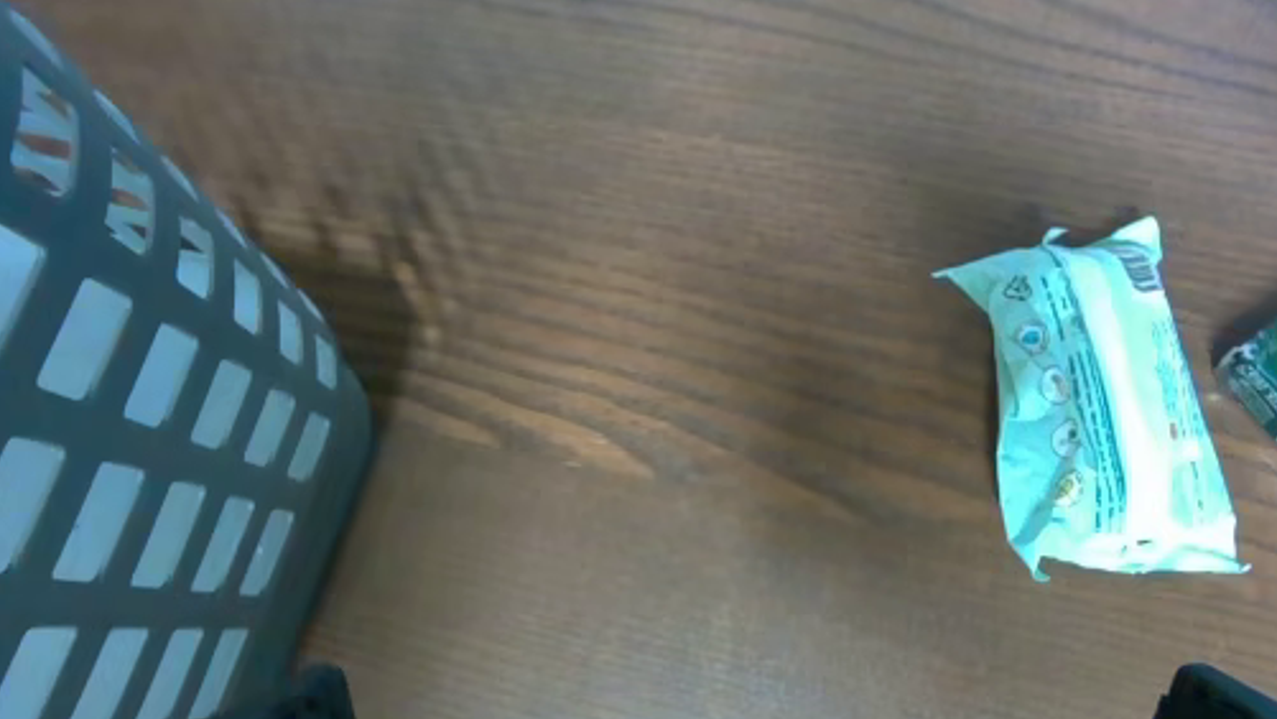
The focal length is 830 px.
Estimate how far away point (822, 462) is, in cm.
29.6
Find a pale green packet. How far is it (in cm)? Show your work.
Pixel: (1115, 506)
Opposite edges: (1045, 240), (1132, 573)
Size in the image = √((1132 − 1045)² + (573 − 240)²) = 344 px
True size ≈ 11.0 cm
Distance from the camera = focal length × true size ÷ size in the image = 830 × 11.0 ÷ 344 = 26.5 cm
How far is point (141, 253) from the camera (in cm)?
17.7
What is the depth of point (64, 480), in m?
0.17
